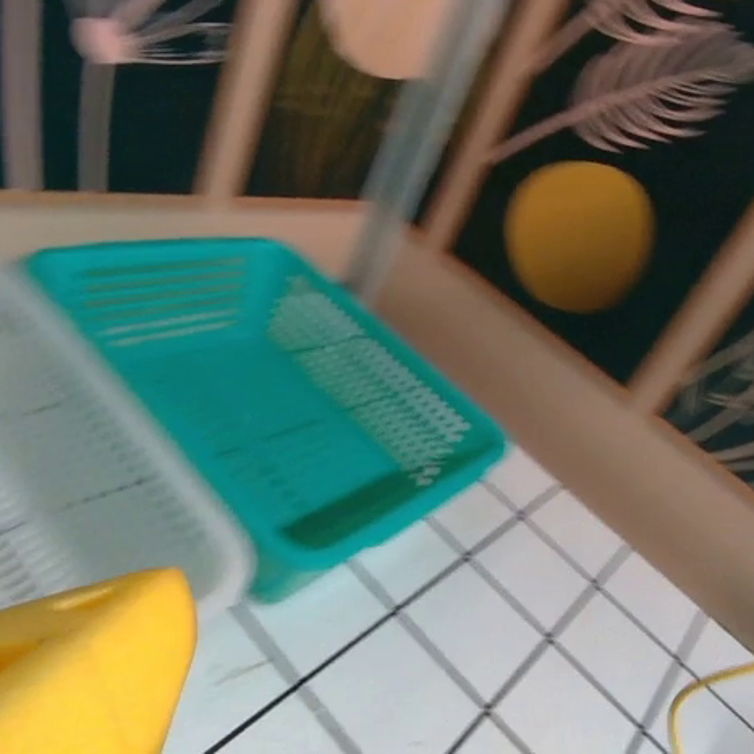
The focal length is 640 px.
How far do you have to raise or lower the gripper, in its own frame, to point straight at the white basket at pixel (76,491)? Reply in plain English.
Move the gripper 0.194 metres down.
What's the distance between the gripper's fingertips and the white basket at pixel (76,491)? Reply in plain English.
The fingertips are 0.437 metres from the white basket.
